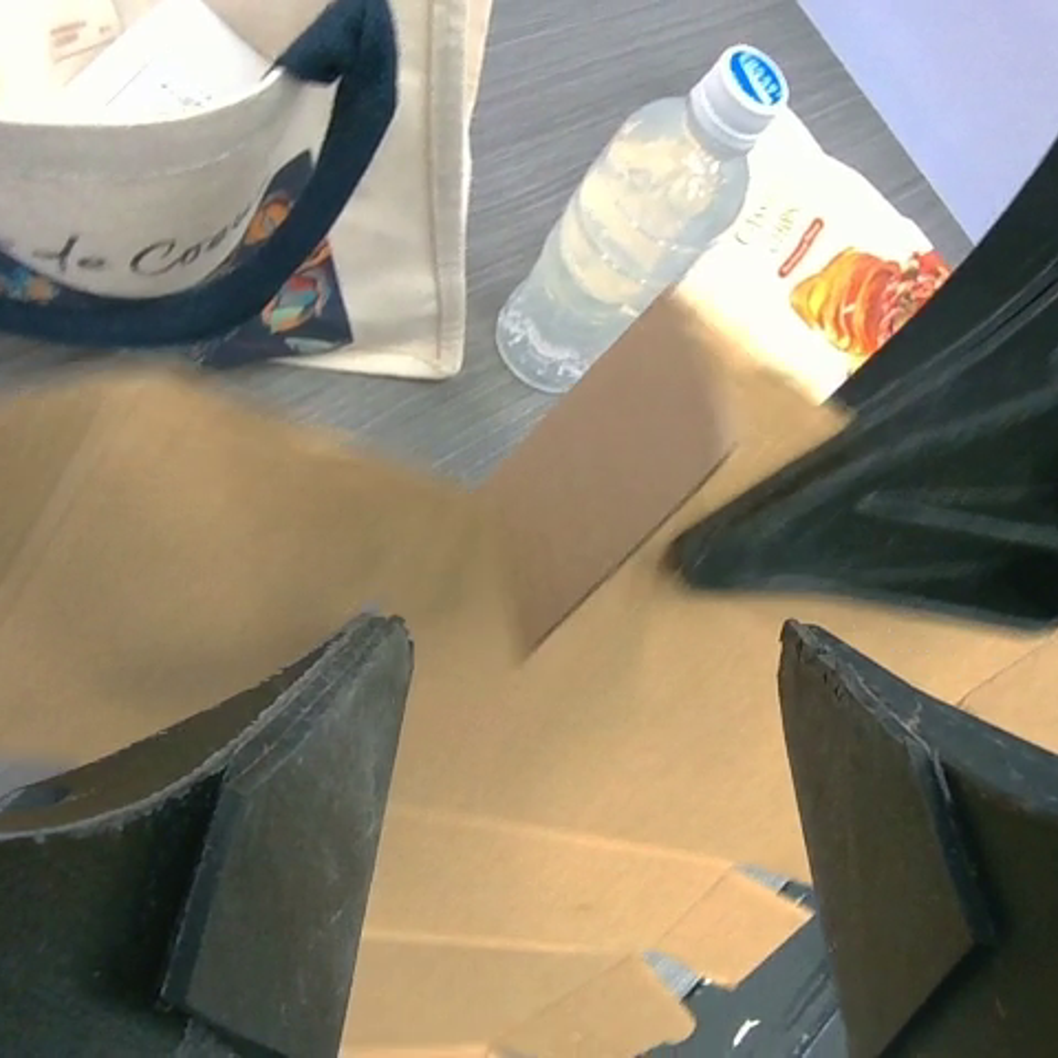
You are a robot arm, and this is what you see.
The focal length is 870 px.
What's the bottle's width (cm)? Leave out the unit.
5.9
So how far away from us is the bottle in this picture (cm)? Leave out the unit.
34.7
